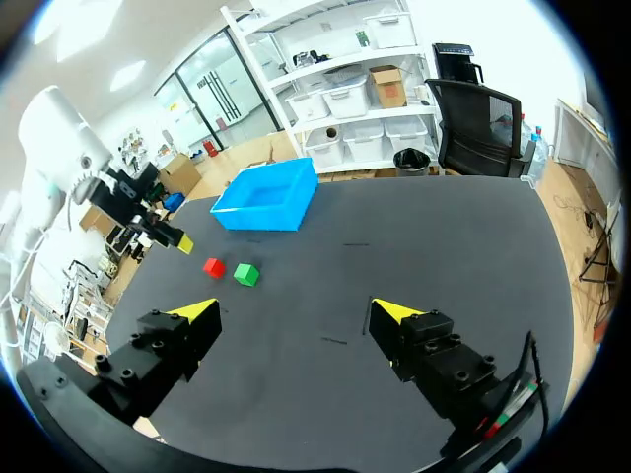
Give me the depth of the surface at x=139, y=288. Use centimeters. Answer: approx. 51.9 cm
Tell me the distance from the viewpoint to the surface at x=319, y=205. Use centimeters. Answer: approx. 44.4 cm
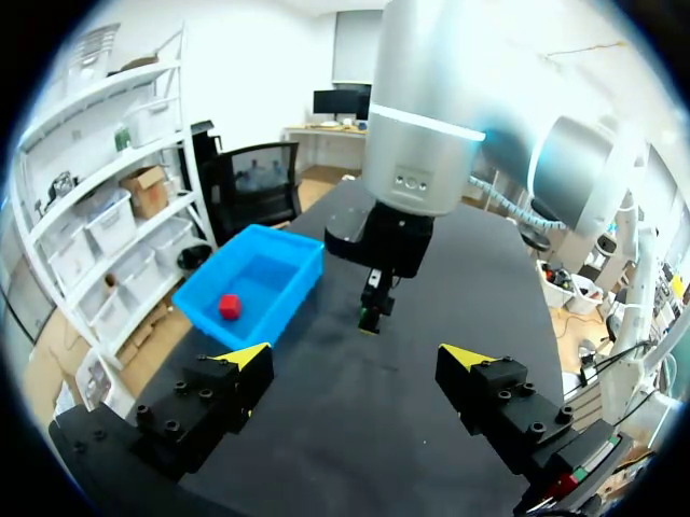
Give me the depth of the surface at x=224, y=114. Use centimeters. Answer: approx. 146.9 cm
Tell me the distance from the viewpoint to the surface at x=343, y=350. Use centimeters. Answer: approx. 31.6 cm
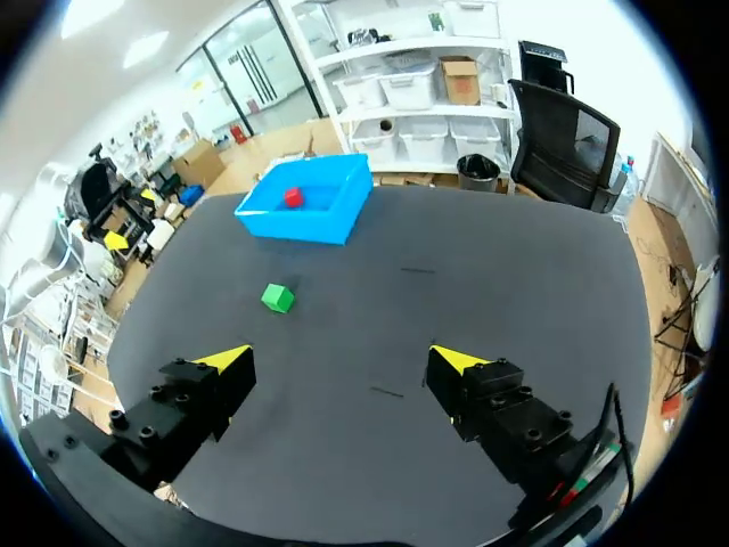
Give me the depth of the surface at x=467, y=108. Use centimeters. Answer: approx. 96.6 cm
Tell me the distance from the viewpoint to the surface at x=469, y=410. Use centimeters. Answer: approx. 6.6 cm
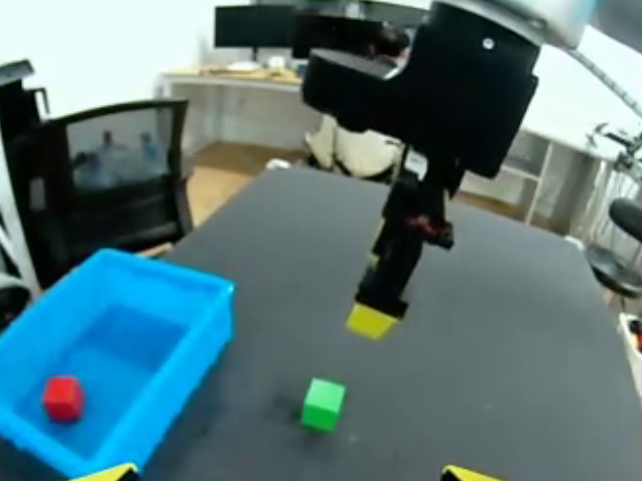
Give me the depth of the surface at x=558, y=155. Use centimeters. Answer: approx. 257.4 cm
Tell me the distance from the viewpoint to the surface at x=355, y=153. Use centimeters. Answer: approx. 200.4 cm
